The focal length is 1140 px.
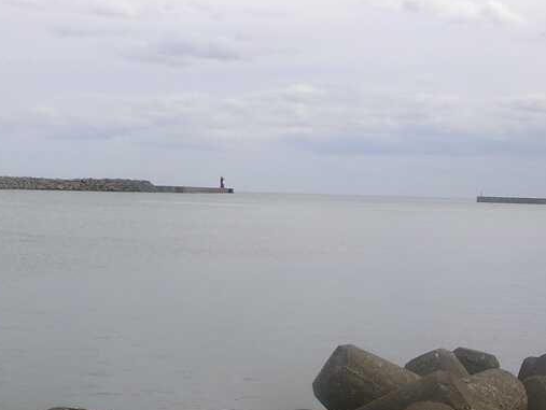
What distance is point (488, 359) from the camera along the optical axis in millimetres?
10205

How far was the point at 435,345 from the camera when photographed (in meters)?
18.6

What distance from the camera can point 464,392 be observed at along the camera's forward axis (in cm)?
693

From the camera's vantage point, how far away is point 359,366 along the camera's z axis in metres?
7.81

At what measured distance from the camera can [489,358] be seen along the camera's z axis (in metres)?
10.3
